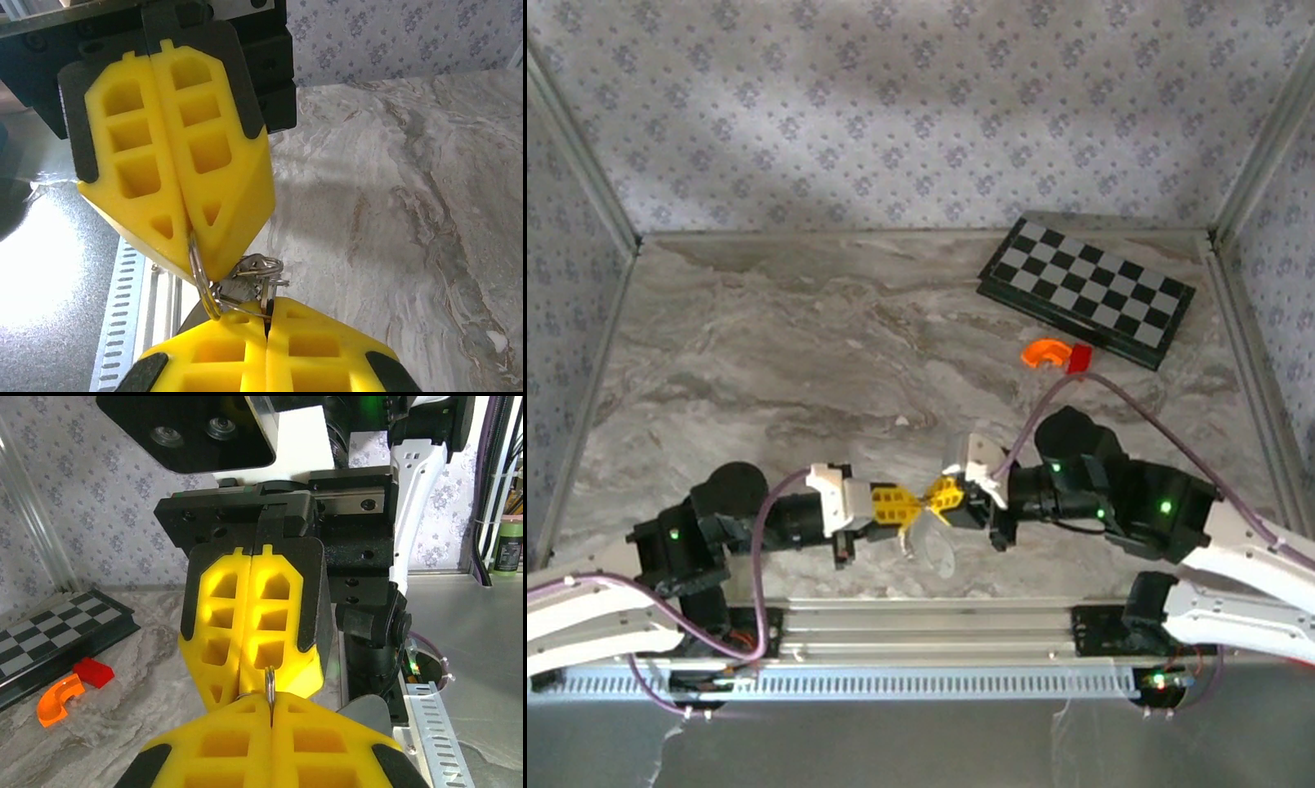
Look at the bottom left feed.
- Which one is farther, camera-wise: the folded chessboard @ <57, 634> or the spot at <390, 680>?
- The folded chessboard @ <57, 634> is further away.
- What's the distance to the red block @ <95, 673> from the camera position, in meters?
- 0.511 m or so.
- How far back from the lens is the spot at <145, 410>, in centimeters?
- 8.5 cm, roughly.
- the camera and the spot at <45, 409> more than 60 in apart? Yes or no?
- No.
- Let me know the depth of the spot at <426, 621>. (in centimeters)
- Somewhere near 56.1 cm.
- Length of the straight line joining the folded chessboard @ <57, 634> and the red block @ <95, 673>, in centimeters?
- The distance is about 13.8 cm.
